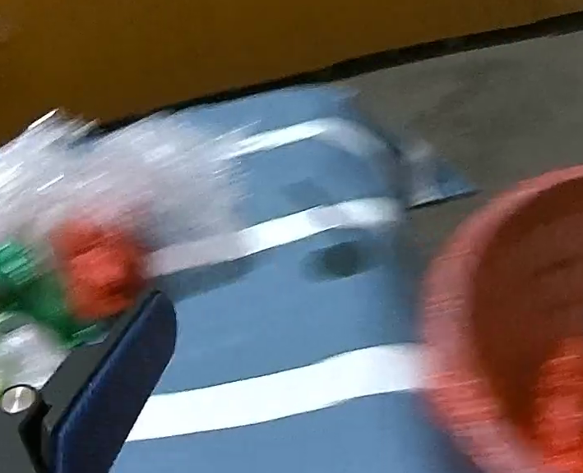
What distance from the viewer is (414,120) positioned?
1.40 meters

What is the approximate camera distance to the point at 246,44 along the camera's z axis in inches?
62.97

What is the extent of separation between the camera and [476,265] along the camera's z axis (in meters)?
0.29

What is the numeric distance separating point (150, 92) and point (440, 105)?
98.4 centimetres

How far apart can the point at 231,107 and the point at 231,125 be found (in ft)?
0.13

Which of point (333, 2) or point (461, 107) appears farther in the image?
point (333, 2)

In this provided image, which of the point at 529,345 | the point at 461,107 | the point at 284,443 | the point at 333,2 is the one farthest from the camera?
the point at 333,2

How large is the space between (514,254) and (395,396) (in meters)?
0.15

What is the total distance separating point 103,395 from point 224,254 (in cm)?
25.9

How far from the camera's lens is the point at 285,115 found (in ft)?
1.58

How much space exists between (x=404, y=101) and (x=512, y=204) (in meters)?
1.27

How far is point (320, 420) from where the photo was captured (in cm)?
22.9

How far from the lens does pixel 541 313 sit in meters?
0.36

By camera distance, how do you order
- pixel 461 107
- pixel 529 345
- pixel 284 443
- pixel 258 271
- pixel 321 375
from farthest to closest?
pixel 461 107 > pixel 529 345 > pixel 258 271 > pixel 321 375 > pixel 284 443

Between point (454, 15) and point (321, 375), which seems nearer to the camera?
point (321, 375)

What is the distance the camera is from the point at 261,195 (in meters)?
0.39

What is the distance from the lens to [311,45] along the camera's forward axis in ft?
5.30

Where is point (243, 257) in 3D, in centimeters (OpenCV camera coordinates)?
(-3.2, 1.4, 33.6)

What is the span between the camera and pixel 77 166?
33.0 cm

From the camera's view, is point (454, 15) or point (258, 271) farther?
point (454, 15)

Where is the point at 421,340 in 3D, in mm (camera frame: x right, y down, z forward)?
(64, 54, 250)

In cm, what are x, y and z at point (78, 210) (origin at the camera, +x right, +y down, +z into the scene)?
(-13.7, -1.2, 30.6)

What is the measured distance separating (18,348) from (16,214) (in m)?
0.11
